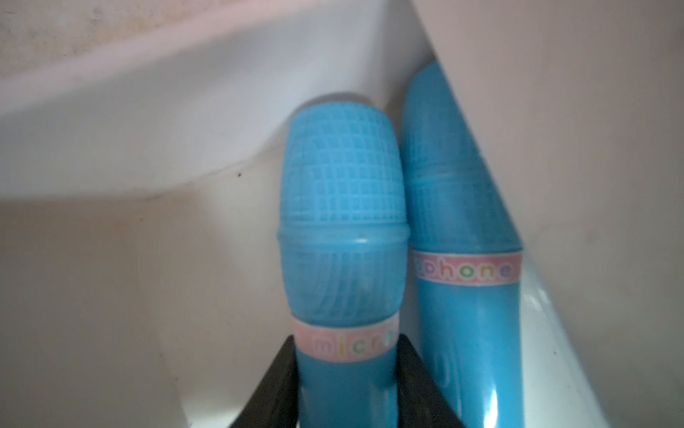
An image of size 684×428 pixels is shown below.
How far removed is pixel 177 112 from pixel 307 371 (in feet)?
0.25

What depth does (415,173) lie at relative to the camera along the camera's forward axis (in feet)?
0.27

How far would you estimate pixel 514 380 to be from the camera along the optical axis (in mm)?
78

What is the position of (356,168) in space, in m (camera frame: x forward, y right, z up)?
(0.070, 0.003, 0.012)

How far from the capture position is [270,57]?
2.23 inches

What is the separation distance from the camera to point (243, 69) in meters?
0.06

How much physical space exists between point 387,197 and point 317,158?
0.02m

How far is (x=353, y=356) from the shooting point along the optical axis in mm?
69

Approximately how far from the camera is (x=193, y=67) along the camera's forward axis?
51mm

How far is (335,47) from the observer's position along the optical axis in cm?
6.1

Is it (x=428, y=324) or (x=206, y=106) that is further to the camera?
(x=428, y=324)

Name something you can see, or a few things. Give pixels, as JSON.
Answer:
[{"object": "pink band", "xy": [348, 343]}]

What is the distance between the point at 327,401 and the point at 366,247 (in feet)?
0.14

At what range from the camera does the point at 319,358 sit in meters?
0.07

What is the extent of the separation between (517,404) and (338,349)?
2.47 inches

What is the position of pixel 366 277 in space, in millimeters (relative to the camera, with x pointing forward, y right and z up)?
(70, 6, -18)
